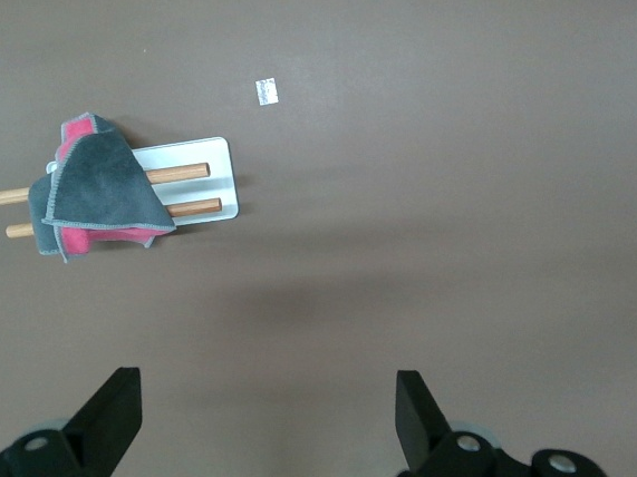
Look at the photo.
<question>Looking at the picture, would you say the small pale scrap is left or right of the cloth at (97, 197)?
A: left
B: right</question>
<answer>B</answer>
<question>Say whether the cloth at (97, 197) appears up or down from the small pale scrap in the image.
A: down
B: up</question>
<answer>A</answer>
